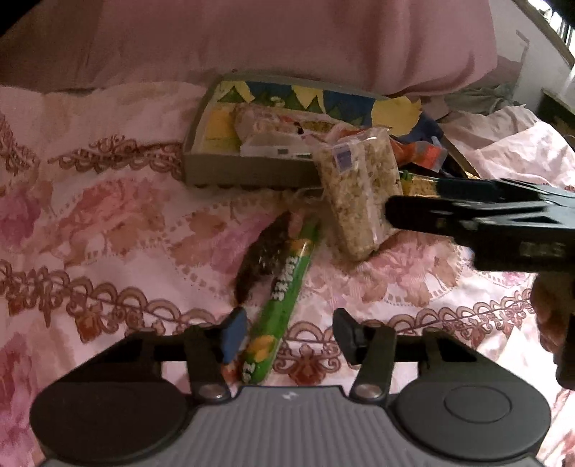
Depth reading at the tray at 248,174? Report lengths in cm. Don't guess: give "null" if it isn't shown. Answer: 22.9 cm.
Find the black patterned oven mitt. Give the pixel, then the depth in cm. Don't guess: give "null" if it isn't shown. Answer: null
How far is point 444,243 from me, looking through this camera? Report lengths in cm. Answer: 25.5 cm.
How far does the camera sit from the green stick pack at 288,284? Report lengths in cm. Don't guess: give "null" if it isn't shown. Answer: 18.0 cm.
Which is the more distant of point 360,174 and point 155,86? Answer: Point 155,86.
